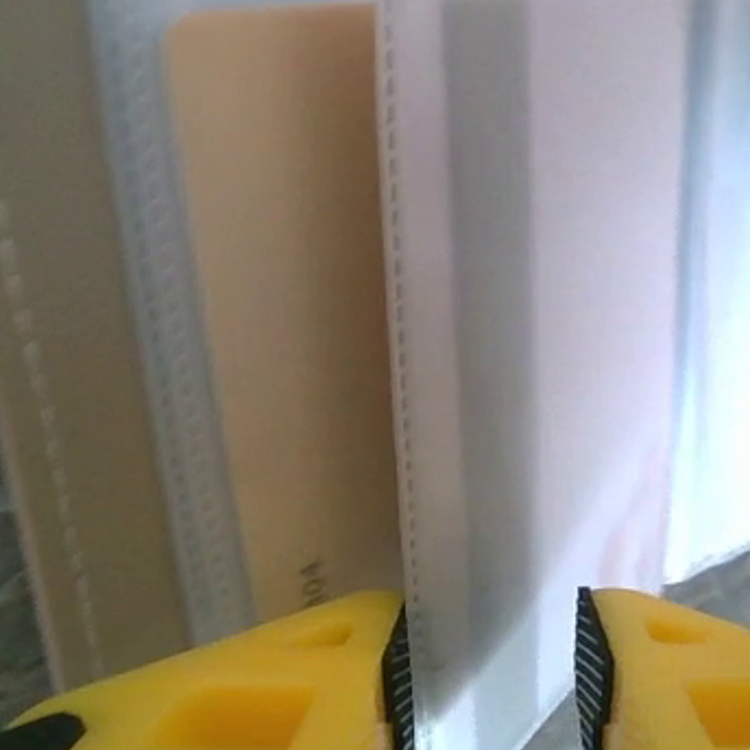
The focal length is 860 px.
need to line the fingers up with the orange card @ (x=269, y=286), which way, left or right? Left, no doubt.
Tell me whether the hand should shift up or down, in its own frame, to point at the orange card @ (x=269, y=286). It's up in the gripper's frame.
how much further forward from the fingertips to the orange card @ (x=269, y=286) Around 0.9 cm forward.
